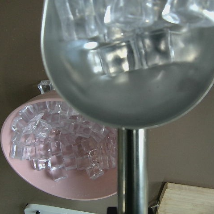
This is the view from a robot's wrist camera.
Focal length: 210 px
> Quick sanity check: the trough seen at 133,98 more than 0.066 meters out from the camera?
yes
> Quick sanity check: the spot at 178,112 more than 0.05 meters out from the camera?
yes
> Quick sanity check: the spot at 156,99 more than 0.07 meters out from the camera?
yes
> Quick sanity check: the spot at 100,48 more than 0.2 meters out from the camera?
no
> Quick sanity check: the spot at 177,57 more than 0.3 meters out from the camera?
no
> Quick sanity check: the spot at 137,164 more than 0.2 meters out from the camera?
no
